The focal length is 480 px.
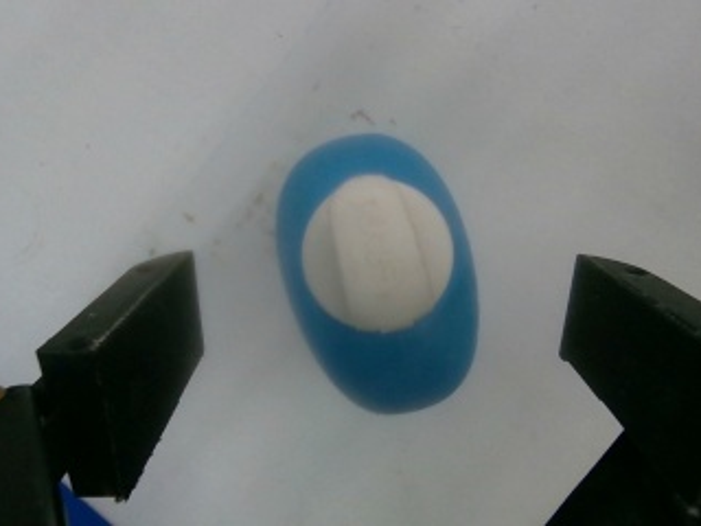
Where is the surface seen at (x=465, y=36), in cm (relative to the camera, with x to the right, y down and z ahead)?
(6.9, -13.6, 28.6)

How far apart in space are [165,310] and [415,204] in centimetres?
5.3

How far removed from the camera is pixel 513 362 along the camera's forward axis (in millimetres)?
288

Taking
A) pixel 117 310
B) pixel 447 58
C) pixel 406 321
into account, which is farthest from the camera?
pixel 447 58

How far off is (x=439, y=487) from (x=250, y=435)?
0.392ft

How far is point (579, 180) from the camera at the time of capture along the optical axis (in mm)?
286

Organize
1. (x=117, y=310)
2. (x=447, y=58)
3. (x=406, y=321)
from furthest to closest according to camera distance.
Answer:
(x=447, y=58)
(x=406, y=321)
(x=117, y=310)

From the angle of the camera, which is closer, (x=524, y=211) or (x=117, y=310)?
(x=117, y=310)

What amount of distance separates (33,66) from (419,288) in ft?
1.039

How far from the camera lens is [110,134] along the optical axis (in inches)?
11.47

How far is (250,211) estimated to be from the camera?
11.42 inches

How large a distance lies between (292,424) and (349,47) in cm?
23.3

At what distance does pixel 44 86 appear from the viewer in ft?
0.957

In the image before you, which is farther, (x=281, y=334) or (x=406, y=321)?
(x=281, y=334)

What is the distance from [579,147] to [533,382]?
143 millimetres

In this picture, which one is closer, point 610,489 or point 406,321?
point 406,321

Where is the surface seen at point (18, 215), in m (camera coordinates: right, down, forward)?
(-0.211, -0.030, 0.293)

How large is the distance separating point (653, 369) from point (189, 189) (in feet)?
0.875

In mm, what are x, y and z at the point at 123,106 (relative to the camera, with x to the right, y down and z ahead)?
(-142, -98, 291)

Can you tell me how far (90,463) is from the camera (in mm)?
71

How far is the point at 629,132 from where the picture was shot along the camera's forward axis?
28.5 centimetres

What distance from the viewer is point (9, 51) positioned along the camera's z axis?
292 mm

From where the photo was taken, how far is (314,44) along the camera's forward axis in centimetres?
28.8
